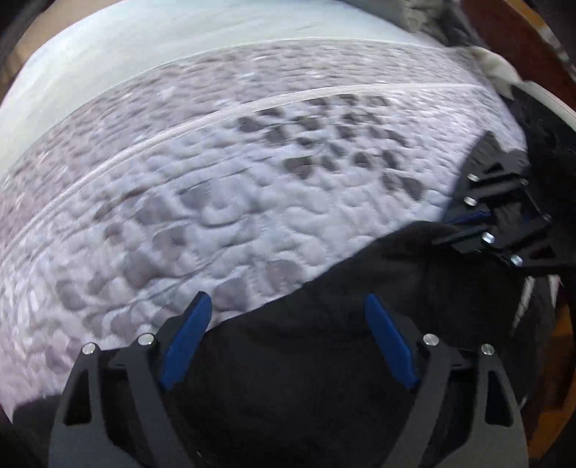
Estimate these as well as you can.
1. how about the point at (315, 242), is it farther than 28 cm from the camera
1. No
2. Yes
1
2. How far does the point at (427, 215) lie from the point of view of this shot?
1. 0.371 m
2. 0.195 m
2
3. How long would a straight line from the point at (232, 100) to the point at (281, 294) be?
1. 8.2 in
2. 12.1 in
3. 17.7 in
1
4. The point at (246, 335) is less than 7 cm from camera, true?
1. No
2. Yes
1
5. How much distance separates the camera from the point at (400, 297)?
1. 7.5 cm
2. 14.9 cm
2
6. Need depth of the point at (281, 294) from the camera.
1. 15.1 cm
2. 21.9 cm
1
